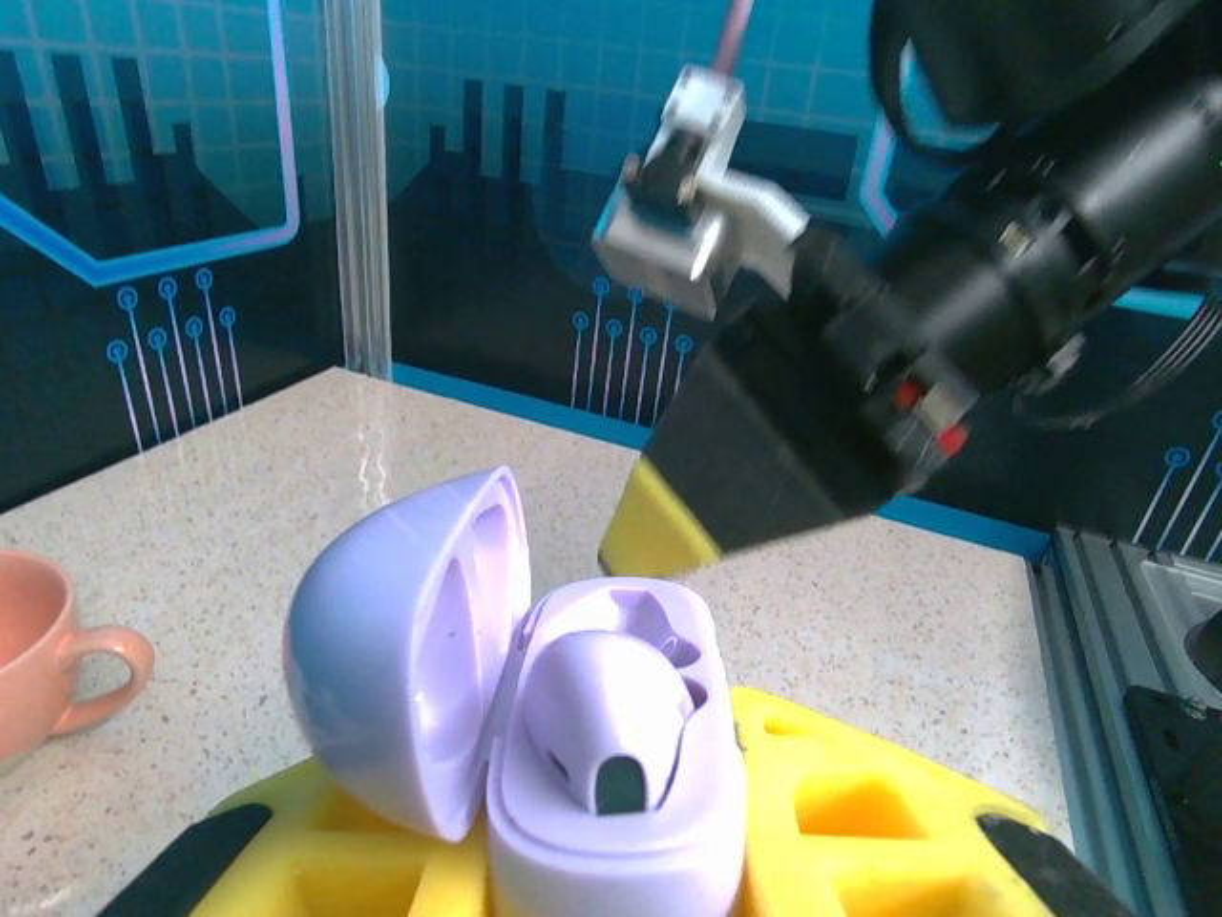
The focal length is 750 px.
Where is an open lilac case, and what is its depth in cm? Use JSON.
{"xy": [411, 650], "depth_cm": 5.1}
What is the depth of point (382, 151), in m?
0.753
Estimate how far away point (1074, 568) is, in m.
0.601
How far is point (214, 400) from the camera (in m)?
0.688
